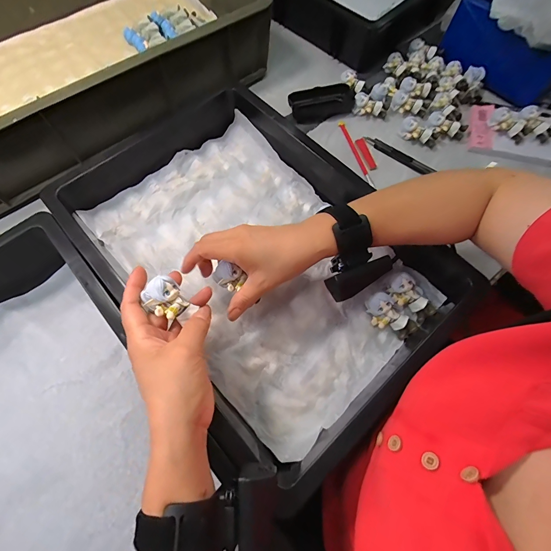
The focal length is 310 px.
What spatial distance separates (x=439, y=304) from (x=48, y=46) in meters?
0.804

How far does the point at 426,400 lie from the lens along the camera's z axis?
9.65 inches

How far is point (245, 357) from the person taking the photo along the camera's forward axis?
1.176 feet

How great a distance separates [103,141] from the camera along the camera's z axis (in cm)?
48.0

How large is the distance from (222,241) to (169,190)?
0.201 meters

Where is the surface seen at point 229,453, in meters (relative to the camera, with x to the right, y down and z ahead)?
(-0.040, 0.156, 0.269)

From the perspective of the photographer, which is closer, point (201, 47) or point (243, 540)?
point (243, 540)

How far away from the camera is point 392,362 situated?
0.360 meters

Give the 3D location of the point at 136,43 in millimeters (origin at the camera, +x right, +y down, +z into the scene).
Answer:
(-259, -434, 574)

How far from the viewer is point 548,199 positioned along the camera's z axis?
0.268 meters

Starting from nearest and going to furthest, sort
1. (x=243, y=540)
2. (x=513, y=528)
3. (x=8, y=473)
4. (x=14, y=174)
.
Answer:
(x=513, y=528), (x=243, y=540), (x=8, y=473), (x=14, y=174)

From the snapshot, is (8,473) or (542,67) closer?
(8,473)

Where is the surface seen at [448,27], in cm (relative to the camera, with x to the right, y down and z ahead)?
(30.2, -43.3, 53.7)

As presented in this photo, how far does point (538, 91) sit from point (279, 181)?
0.463 meters

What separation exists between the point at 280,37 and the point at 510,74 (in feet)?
1.343

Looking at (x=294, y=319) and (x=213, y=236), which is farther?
(x=294, y=319)

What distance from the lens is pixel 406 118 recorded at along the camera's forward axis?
1.648 ft

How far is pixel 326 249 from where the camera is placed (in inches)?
12.07

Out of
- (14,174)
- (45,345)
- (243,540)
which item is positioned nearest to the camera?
(243,540)

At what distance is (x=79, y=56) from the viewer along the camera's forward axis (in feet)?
1.878

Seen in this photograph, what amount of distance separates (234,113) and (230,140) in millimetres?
42

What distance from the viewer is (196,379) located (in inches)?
8.84

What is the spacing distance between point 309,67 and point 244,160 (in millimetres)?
271
